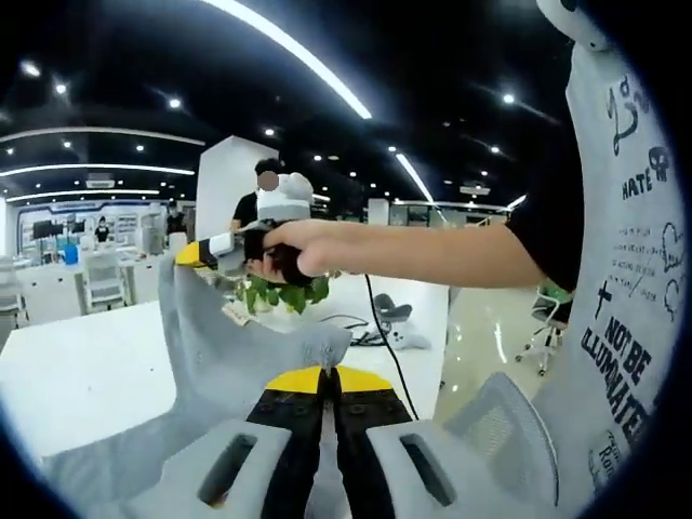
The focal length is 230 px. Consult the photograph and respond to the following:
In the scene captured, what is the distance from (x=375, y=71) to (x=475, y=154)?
121.67 inches

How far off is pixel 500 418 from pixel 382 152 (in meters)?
4.980

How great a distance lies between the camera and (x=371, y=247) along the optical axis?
0.741 ft

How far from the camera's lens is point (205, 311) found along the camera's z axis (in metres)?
0.258

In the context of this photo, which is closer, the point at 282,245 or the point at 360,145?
the point at 282,245

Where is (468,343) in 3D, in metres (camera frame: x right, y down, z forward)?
(1.402, 0.884, 2.110)

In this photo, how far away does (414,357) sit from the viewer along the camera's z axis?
597 millimetres

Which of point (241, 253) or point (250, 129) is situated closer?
point (241, 253)

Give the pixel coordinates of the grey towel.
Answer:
[233, 346]

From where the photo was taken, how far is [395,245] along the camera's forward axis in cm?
22.0

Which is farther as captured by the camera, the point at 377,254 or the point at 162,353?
the point at 162,353

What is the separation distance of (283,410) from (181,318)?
26.1 cm

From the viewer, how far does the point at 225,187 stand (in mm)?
3062

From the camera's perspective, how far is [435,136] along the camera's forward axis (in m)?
3.631

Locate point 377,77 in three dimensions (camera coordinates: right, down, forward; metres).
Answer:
(0.494, -2.440, 2.262)

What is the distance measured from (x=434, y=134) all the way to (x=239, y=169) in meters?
3.521

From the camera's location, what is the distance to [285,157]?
4468mm

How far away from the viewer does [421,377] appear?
1.619 ft
